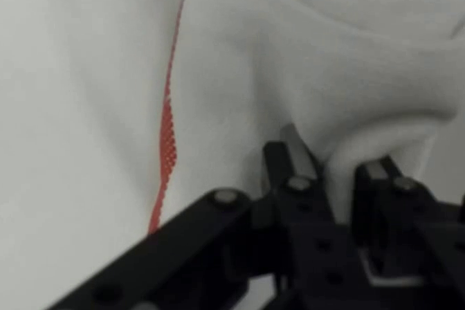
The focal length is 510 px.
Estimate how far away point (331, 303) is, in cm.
8.1
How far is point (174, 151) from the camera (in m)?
0.18
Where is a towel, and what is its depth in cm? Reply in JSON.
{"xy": [331, 45], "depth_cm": 14.7}
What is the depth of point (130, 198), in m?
0.21
